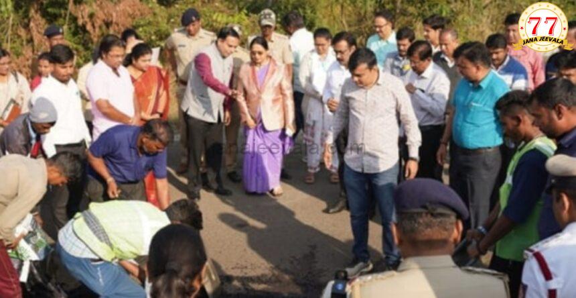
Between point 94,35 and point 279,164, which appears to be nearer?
point 279,164

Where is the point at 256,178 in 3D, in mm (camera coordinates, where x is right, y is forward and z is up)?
(-338, 7863, -310)

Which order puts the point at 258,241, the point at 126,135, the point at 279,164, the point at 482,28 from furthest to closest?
the point at 482,28, the point at 279,164, the point at 258,241, the point at 126,135

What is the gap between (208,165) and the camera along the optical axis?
7965mm

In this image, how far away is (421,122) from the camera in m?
6.67

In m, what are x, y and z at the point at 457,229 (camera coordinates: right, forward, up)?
(0.62, 2.71, -0.29)

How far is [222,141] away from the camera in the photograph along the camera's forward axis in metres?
7.95

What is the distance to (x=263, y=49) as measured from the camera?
7508 mm

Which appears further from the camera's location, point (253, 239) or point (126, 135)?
point (253, 239)

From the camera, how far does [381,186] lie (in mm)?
5633

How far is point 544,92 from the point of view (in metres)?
3.74

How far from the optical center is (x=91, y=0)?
1191cm

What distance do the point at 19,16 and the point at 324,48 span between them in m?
6.40

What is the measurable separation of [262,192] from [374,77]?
2.81 metres

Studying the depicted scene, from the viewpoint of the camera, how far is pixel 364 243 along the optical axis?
5.89 metres

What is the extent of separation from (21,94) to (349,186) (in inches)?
142

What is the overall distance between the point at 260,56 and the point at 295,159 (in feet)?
7.00

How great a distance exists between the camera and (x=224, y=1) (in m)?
14.0

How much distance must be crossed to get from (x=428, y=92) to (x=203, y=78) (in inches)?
91.4

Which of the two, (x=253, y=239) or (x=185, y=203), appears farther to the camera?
(x=253, y=239)

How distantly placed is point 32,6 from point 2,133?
636 centimetres

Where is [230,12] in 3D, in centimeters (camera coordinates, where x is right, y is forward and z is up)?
(-105, 1347, 248)

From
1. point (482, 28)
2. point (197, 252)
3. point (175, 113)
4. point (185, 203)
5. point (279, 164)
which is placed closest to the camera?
point (197, 252)
